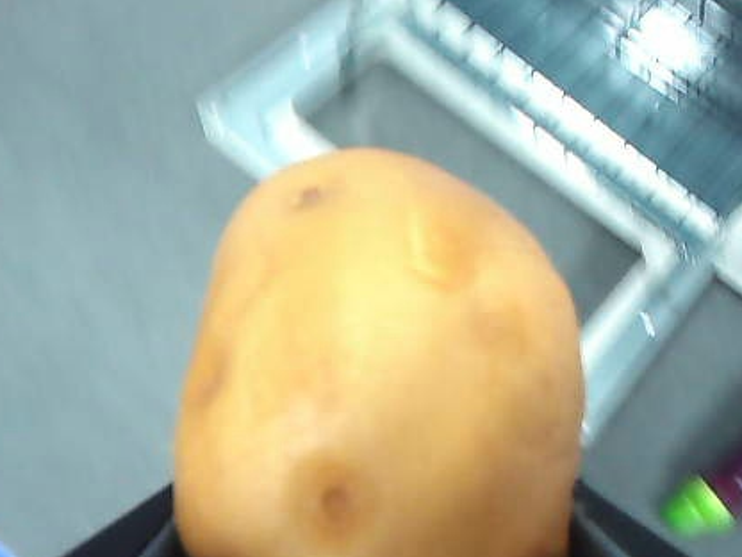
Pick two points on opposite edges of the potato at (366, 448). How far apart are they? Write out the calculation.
Actual size ≈ 5.2 cm
Edge pixels: (178, 426), (575, 474)
Size in the image = √((575 - 178)² + (474 - 426)²) = 400 px
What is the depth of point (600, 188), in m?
0.515
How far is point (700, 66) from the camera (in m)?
0.558
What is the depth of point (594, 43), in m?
0.565
